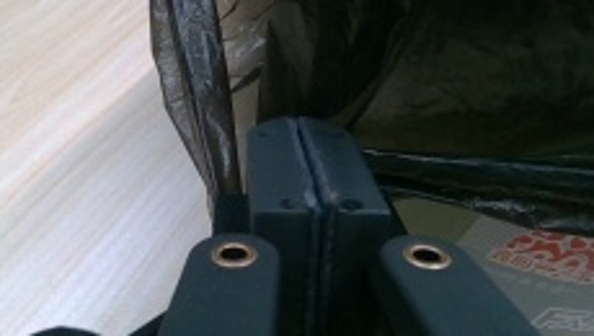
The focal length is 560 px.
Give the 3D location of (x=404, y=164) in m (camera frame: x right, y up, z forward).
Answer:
(0.021, 0.001, 0.117)

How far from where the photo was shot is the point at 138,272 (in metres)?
0.250

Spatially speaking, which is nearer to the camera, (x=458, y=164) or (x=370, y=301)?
(x=370, y=301)

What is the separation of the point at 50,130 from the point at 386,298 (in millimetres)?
278

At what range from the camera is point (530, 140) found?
11.3cm

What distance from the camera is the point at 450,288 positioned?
0.220ft

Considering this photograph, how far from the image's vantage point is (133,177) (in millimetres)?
288

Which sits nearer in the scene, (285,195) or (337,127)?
(285,195)

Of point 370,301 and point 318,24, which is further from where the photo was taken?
point 318,24

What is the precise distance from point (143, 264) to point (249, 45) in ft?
0.491

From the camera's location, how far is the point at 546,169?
108 millimetres

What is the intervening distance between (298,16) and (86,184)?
20.8 centimetres

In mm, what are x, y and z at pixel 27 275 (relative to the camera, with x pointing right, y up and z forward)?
(-119, -47, 241)

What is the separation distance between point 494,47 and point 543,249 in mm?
74

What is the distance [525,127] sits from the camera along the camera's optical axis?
110 millimetres

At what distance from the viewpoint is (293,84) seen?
120mm

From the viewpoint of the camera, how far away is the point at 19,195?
0.270m

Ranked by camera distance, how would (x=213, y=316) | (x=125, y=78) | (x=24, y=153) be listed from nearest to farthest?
(x=213, y=316) → (x=24, y=153) → (x=125, y=78)

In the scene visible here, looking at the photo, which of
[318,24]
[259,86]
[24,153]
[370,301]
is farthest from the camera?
[24,153]

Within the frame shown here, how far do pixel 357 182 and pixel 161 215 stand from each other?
0.201 meters

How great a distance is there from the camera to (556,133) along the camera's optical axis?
109mm

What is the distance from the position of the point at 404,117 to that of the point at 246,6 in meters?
0.047

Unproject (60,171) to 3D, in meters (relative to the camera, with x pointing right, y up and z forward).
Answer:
(-0.124, -0.002, 0.284)
